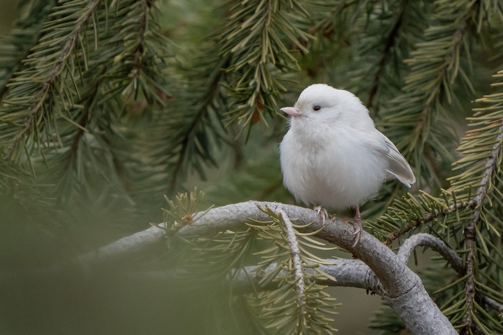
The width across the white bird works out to 0.063m.
